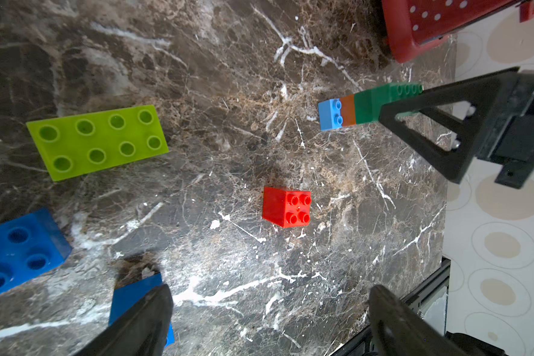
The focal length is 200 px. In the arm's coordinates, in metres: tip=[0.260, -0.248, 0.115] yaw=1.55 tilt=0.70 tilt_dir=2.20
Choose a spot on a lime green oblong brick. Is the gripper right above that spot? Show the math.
Lime green oblong brick: at (84, 144)
Spot straight below the gripper: (201, 234)
Offset right in the image ≈ -0.073 m
Offset up in the image ≈ 0.069 m
Image right, in the arm's axes = (cos(yaw), sin(yaw)) = (cos(1.55), sin(1.55)) = (0.021, 1.000)
Image up, in the arm's axes = (-sin(yaw), cos(yaw)) = (-1.000, 0.021)
Move = offset right · image right + offset up · image up = -0.073 · (0.021, 1.000) + 0.069 · (-1.000, 0.021) = (-0.071, -0.072) m
Goal = tip + move = (0.260, -0.248) + (-0.071, -0.072) = (0.189, -0.320) m
Distance to move = √((-0.071)² + (-0.072)²) = 0.101 m
Lined up (within 0.02 m)? 0.101 ≥ 0.02, so no
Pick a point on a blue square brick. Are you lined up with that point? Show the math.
Blue square brick: at (329, 107)
Spot straight below the gripper: (201, 234)
Offset right in the image ≈ 0.145 m
Offset up in the image ≈ 0.120 m
Image right, in the arm's axes = (cos(yaw), sin(yaw)) = (cos(1.55), sin(1.55)) = (0.021, 1.000)
Image up, in the arm's axes = (-sin(yaw), cos(yaw)) = (-1.000, 0.021)
Move = offset right · image right + offset up · image up = 0.145 · (0.021, 1.000) + 0.120 · (-1.000, 0.021) = (-0.117, 0.148) m
Goal = tip + move = (0.260, -0.248) + (-0.117, 0.148) = (0.143, -0.100) m
Distance to move = √((-0.117)² + 0.148²) = 0.189 m
Lined up (within 0.02 m)? 0.189 ≥ 0.02, so no
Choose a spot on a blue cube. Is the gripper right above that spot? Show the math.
Blue cube: at (35, 242)
Spot straight below the gripper: (201, 234)
Offset right in the image ≈ -0.096 m
Offset up in the image ≈ 0.018 m, after correcting for the viewing angle (in raw pixels, the point is below the landing spot)
Image right, in the arm's axes = (cos(yaw), sin(yaw)) = (cos(1.55), sin(1.55)) = (0.021, 1.000)
Image up, in the arm's axes = (-sin(yaw), cos(yaw)) = (-1.000, 0.021)
Move = offset right · image right + offset up · image up = -0.096 · (0.021, 1.000) + 0.018 · (-1.000, 0.021) = (-0.020, -0.096) m
Goal = tip + move = (0.260, -0.248) + (-0.020, -0.096) = (0.240, -0.344) m
Distance to move = √((-0.020)² + (-0.096)²) = 0.098 m
Lined up (within 0.02 m)? 0.098 ≥ 0.02, so no
